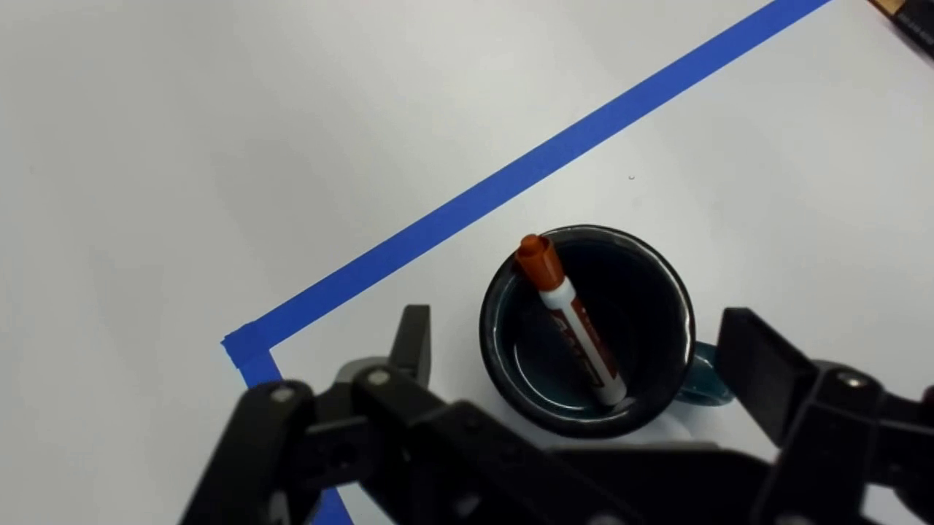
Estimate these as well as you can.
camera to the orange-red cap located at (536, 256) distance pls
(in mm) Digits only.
250
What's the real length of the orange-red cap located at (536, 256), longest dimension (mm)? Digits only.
29
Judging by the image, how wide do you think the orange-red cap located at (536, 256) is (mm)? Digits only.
17
